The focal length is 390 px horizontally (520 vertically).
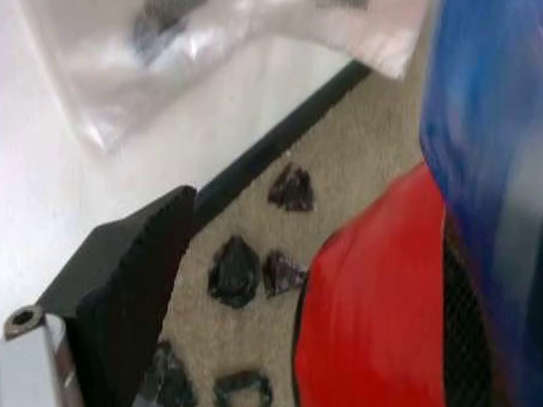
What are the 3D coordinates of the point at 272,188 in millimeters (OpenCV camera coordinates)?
(4, -16, 538)

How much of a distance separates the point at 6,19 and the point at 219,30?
0.521ft

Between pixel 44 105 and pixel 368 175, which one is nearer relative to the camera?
pixel 44 105

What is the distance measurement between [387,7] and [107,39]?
0.228 meters

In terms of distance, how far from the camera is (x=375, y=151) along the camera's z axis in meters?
0.600

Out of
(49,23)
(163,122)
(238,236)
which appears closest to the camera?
(49,23)

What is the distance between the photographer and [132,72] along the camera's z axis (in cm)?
28.7

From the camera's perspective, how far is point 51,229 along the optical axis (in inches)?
12.65

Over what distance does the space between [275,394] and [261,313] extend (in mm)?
72

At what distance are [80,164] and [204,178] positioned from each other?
6.53 inches

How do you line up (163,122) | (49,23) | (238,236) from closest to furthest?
(49,23) < (163,122) < (238,236)

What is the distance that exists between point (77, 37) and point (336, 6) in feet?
0.687

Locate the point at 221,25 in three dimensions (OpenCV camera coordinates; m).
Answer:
(-0.042, -0.115, 0.337)

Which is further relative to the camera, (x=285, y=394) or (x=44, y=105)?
(x=285, y=394)

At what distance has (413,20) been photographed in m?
0.332

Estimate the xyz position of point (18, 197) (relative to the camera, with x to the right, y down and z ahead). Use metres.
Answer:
(-0.175, -0.003, 0.283)

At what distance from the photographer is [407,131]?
62.8cm

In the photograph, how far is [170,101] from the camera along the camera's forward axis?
339 mm

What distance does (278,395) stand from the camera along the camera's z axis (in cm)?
42.9

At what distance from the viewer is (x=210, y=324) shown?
45.1cm

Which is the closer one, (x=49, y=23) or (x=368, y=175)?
(x=49, y=23)

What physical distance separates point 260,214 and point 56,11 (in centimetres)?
32.6

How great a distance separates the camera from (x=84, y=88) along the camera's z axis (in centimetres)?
26.3
